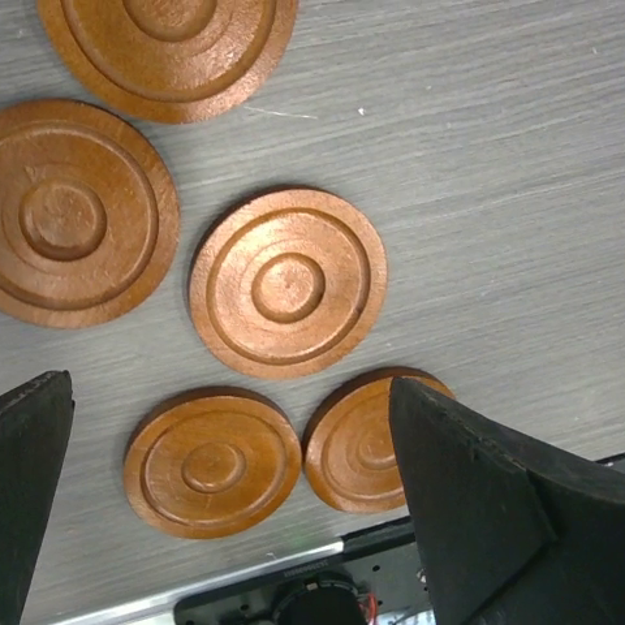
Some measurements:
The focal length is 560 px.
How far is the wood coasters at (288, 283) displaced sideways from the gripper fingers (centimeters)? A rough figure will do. Right by 3 centimetres.
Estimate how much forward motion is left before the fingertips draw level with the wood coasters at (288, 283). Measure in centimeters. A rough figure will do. 13 centimetres.
